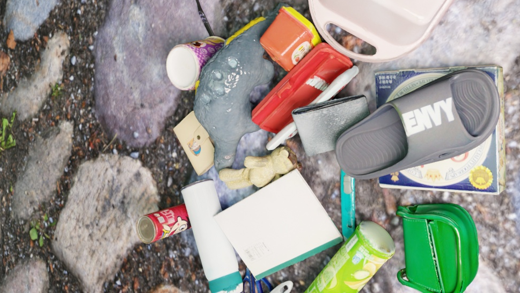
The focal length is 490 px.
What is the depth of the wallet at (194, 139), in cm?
100.3
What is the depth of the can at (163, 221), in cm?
97.6
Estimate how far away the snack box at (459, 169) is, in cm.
73.3
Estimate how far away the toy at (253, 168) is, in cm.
89.5
